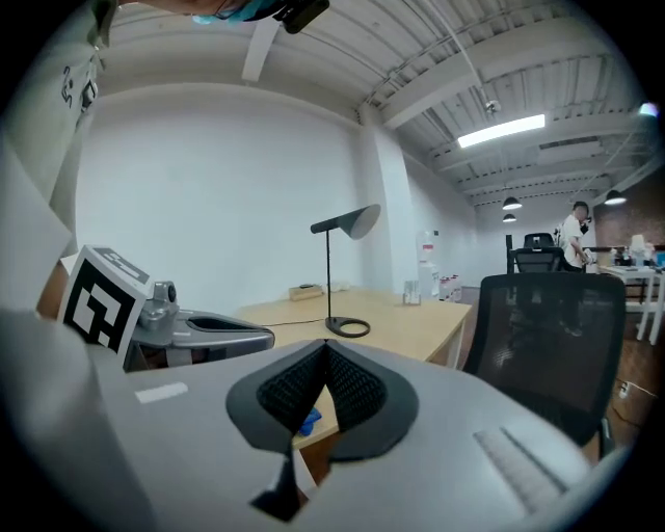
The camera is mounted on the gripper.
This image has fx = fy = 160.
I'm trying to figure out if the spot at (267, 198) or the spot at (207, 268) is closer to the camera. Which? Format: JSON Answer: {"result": "spot at (207, 268)"}
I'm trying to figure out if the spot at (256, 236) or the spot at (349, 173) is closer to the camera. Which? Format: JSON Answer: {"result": "spot at (256, 236)"}
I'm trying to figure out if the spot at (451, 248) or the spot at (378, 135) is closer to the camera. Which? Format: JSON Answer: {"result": "spot at (378, 135)"}
